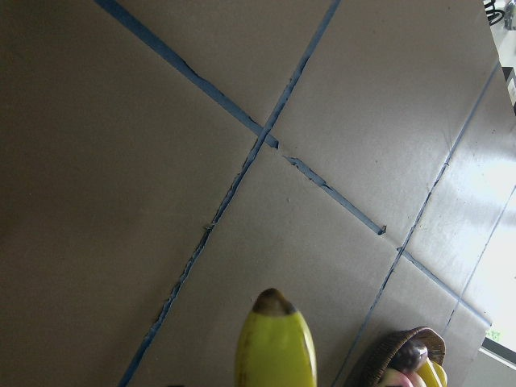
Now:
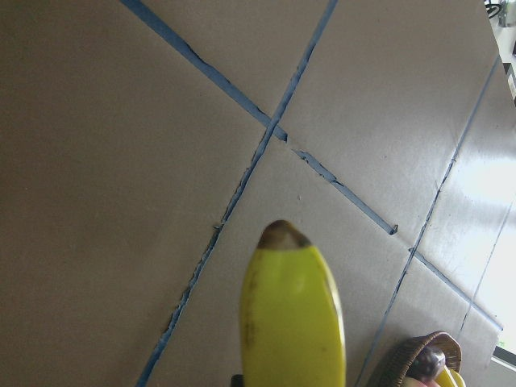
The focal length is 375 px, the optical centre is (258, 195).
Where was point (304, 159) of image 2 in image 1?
[294, 164]
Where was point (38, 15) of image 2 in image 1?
[43, 38]
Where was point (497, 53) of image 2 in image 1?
[496, 60]
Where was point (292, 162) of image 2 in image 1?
[282, 167]
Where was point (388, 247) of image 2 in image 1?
[375, 247]
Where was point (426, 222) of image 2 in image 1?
[415, 223]
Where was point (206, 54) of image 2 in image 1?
[201, 69]
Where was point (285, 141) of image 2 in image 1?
[276, 148]
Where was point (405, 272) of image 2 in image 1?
[393, 270]
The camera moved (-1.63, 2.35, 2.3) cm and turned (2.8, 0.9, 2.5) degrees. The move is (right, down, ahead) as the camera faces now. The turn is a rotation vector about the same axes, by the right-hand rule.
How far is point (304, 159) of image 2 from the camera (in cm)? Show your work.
Match in image 1: (294, 164)
Lens distortion: small
Corrected for the turn = (294, 164) rotated by (-2.8, -0.9, -2.5) degrees = (287, 181)
Shift in y = 181 - 159 = 22 px
Pixels from centre = 181 - 195 = -14 px
Depth = (focal length * move down - pixels from centre * move ahead) / shift = (375 * 2.35 - (-14) * 2.3) / 22 = (881.25 - (-32.2)) / 22 = 913.45 / 22 = 41.5 cm
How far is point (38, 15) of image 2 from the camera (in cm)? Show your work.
Match in image 1: (43, 38)
Lens distortion: small
Corrected for the turn = (43, 38) rotated by (-2.8, -0.9, -2.5) degrees = (33, 67)
Shift in y = 67 - 15 = 52 px
Pixels from centre = 67 - 195 = -128 px
Depth = (focal length * move down - pixels from centre * move ahead) / shift = (375 * 2.35 - (-128) * 2.3) / 52 = (881.25 - (-294.4)) / 52 = 1175.65 / 52 = 22.6 cm
